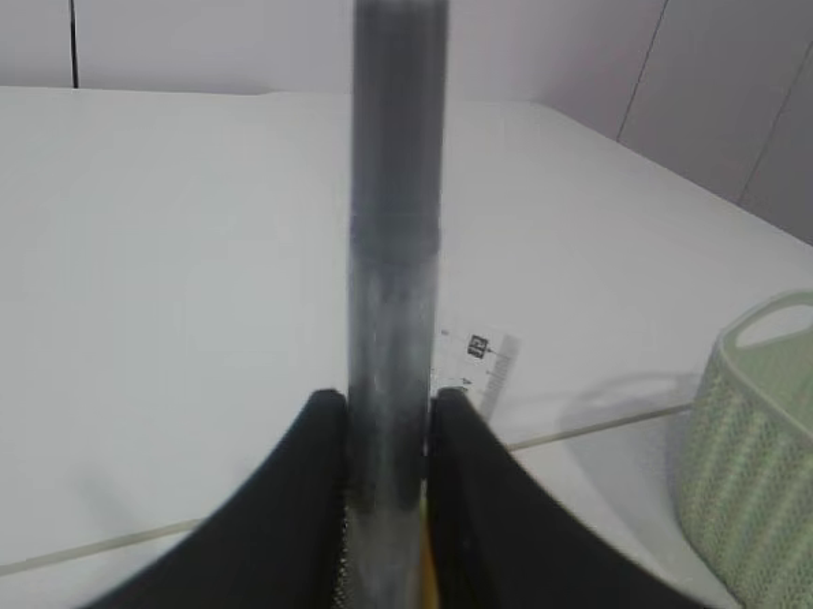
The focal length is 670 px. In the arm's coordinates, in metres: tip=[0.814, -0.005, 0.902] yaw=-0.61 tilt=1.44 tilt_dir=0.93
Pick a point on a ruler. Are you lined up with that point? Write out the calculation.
Ruler: at (473, 370)
Spot straight below the gripper: (389, 435)
Offset right in the picture ~ 0.025 m
Offset up in the picture ~ 0.042 m
Picture right, in the arm's axes = (cos(yaw), sin(yaw)) = (cos(-0.61), sin(-0.61)) = (0.820, -0.573)
Picture up, in the arm's axes = (-sin(yaw), cos(yaw)) = (0.573, 0.820)
Move = offset right * picture right + offset up * picture up = 0.025 * (0.820, -0.573) + 0.042 * (0.573, 0.820) = (0.045, 0.020) m
Goal = tip + move = (0.814, -0.005) + (0.045, 0.020) = (0.859, 0.015) m
Distance to move = sqrt(0.045**2 + 0.020**2) = 0.049 m
Lined up (within 0.02 m)? 0.049 >= 0.02, so no
